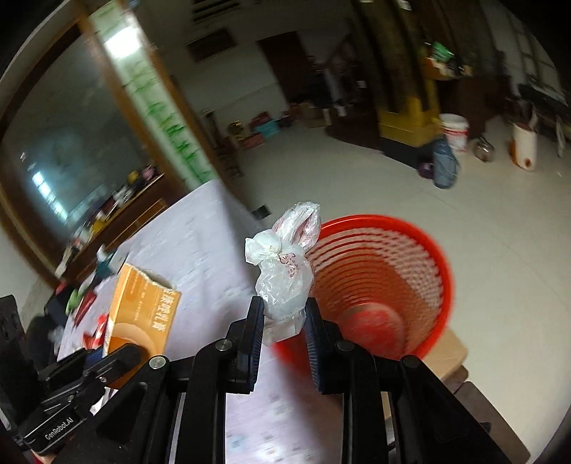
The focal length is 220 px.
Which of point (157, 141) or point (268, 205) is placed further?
point (268, 205)

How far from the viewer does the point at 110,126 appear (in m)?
2.395

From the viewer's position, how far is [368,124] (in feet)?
6.935

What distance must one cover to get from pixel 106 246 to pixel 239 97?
4.034 metres

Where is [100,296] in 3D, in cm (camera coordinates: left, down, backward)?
(63.0, 17.4, -55.4)

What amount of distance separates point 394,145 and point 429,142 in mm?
351

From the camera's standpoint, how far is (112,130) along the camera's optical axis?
2.459 m

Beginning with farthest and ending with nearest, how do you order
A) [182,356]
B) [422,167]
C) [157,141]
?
[422,167], [157,141], [182,356]

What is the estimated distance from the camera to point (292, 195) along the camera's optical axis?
2016mm

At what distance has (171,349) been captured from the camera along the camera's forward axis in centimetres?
28.4

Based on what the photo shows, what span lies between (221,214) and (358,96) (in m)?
3.130

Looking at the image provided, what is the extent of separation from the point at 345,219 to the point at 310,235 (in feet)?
0.519

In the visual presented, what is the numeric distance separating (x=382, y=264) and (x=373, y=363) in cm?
25.3

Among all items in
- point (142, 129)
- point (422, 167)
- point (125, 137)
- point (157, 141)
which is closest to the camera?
point (142, 129)

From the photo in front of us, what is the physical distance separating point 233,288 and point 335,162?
215.6cm

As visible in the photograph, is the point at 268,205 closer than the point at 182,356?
No

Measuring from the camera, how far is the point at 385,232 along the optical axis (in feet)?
0.868

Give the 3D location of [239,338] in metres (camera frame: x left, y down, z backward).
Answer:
(0.019, 0.041, -0.090)

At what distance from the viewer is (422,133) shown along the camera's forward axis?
4.471 feet

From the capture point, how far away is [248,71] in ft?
11.185

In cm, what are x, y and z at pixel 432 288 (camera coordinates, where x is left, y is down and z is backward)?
(-17.0, 4.7, -20.1)

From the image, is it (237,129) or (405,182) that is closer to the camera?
(405,182)

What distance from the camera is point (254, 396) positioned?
0.613 feet
